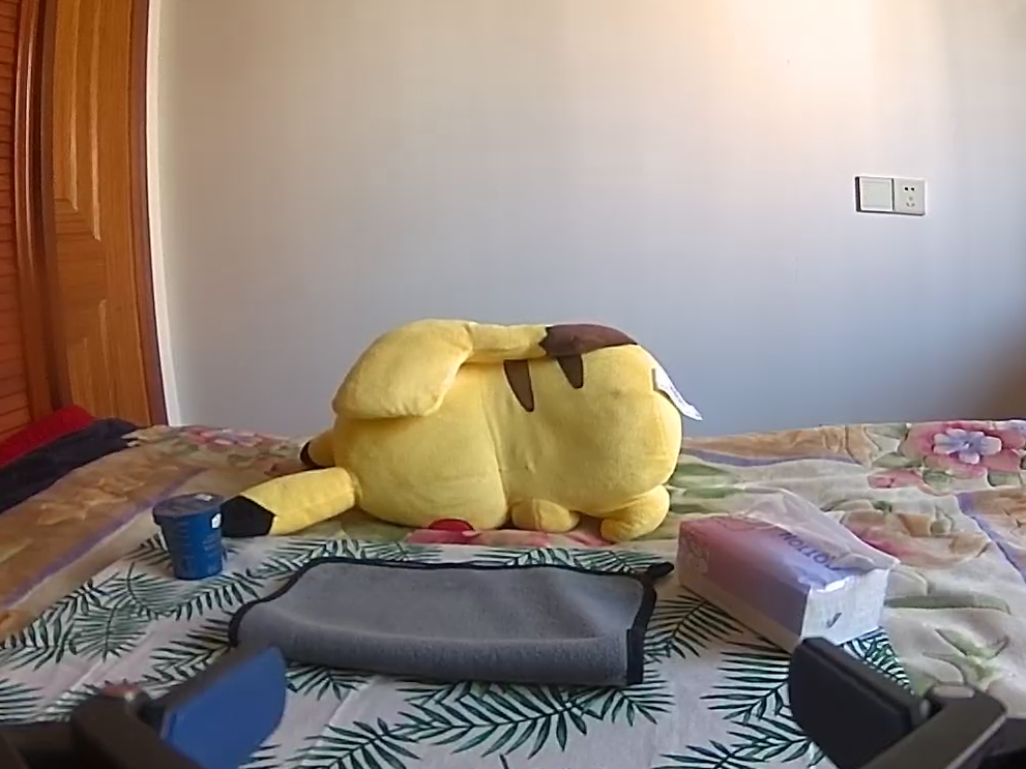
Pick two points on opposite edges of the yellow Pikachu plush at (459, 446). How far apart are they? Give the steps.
True size ≈ 21.4 cm
Edges: (459, 519), (461, 321)
Apparent size = √((461 - 459)² + (519 - 321)²) = 198 px
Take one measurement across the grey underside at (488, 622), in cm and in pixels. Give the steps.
True size ≈ 27.8 cm
Edges: (242, 612), (630, 628)
Apparent size = √((630 - 242)² + (628 - 612)²) = 388 px
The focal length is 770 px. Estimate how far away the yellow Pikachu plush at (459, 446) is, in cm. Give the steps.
Depth = focal length · true size / apparent size = 770 · 21.4 / 198 = 83.2 cm
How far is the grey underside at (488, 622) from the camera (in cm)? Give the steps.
Depth = focal length · true size / apparent size = 770 · 27.8 / 388 = 55.2 cm
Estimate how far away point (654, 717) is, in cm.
44.2
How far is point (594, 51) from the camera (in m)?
1.61
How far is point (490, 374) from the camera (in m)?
0.83
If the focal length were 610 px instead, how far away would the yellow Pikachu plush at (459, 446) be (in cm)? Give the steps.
Depth = focal length · true size / apparent size = 610 · 21.4 / 198 = 65.9 cm
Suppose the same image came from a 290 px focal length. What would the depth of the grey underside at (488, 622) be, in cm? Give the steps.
Depth = focal length · true size / apparent size = 290 · 27.8 / 388 = 20.8 cm
